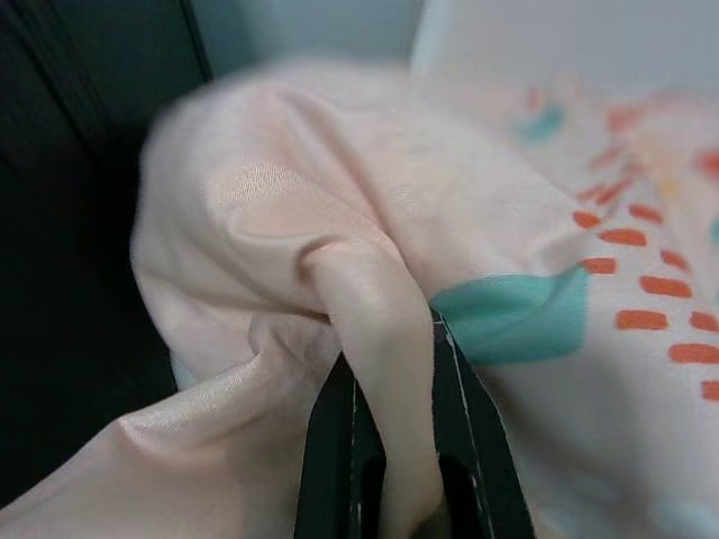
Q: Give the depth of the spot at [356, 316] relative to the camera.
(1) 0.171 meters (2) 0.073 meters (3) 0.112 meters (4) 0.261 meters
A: 2
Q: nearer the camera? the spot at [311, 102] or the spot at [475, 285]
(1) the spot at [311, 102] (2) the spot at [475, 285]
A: 2
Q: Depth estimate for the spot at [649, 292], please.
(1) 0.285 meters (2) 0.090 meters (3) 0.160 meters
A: 2
